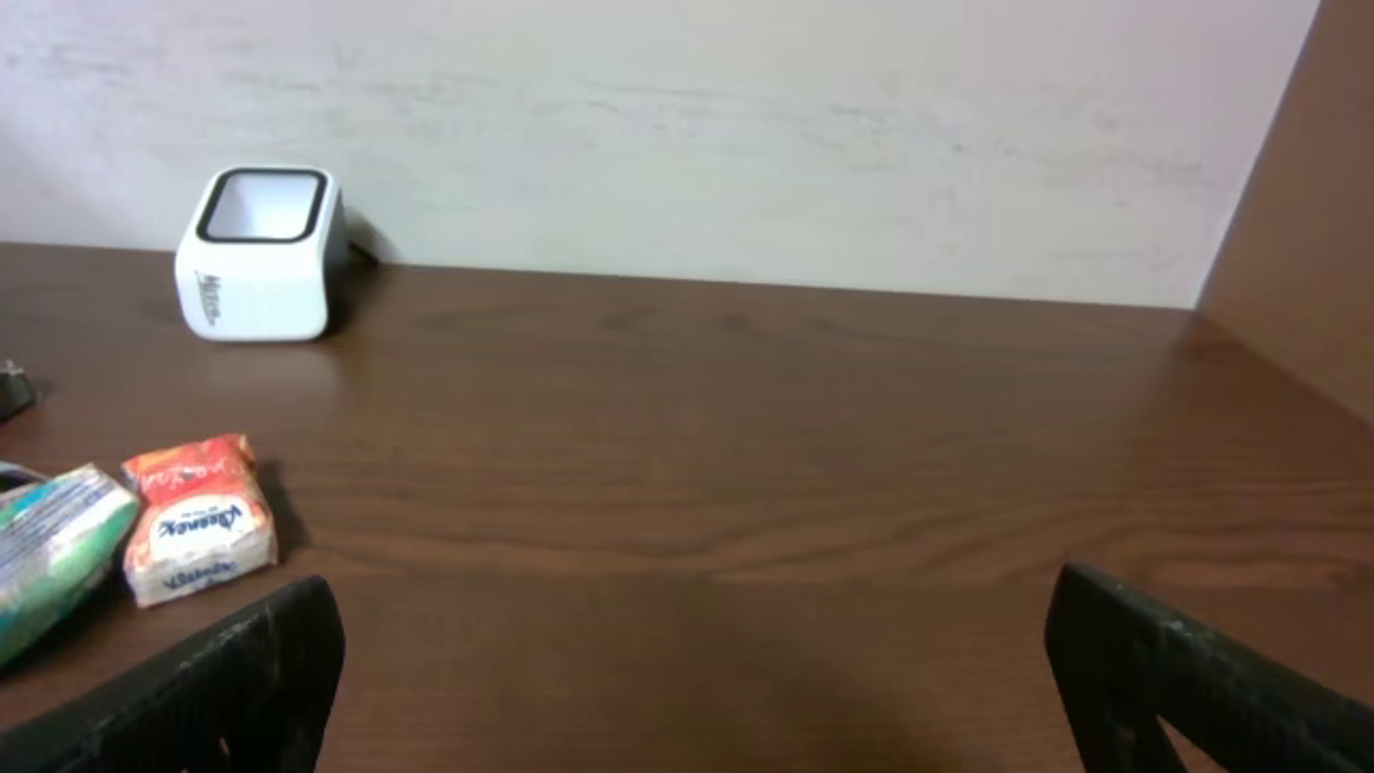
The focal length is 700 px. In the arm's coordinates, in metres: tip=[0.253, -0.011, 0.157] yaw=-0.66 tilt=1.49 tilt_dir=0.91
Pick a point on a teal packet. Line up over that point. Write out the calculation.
Teal packet: pixel (69, 516)
Spot straight below the gripper: below the image
Error right in the image ≈ -0.224 m
Error up in the image ≈ 0.134 m
Image right, in the arm's axes = (cos(yaw), sin(yaw)) = (cos(-0.66), sin(-0.66)) = (0.790, -0.613)
Image up, in the arm's axes = (-sin(yaw), cos(yaw)) = (0.613, 0.790)
Move = error right × image right + error up × image up = -0.224 × (0.790, -0.613) + 0.134 × (0.613, 0.790) = (-0.095, 0.243) m
Goal = tip + move = (0.253, -0.011) + (-0.095, 0.243) = (0.158, 0.232) m
Distance to move = √((-0.095)² + 0.243²) = 0.261 m
Already lined up (within 0.02 m)? 0.261 ≥ 0.02, so no
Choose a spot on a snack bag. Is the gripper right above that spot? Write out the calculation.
Snack bag: pixel (202, 540)
Spot straight below the gripper: below the image
Error right in the image ≈ -0.188 m
Error up in the image ≈ 0.146 m
Image right, in the arm's axes = (cos(yaw), sin(yaw)) = (cos(-0.66), sin(-0.66)) = (0.790, -0.613)
Image up, in the arm's axes = (-sin(yaw), cos(yaw)) = (0.613, 0.790)
Move = error right × image right + error up × image up = -0.188 × (0.790, -0.613) + 0.146 × (0.613, 0.790) = (-0.059, 0.231) m
Goal = tip + move = (0.253, -0.011) + (-0.059, 0.231) = (0.194, 0.220) m
Distance to move = √((-0.059)² + 0.231²) = 0.238 m
Lined up (within 0.02 m)? 0.238 ≥ 0.02, so no
